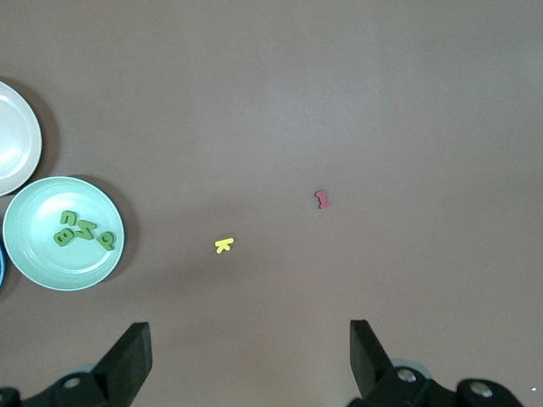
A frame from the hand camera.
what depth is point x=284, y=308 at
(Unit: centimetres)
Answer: 64.1 centimetres
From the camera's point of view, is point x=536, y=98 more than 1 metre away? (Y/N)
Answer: N
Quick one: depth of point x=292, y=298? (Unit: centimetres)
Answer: 63.9 centimetres
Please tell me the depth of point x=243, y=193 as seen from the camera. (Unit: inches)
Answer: 23.9 inches
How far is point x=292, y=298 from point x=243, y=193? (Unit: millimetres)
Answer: 218 millimetres
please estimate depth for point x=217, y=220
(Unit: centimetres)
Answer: 61.1 centimetres
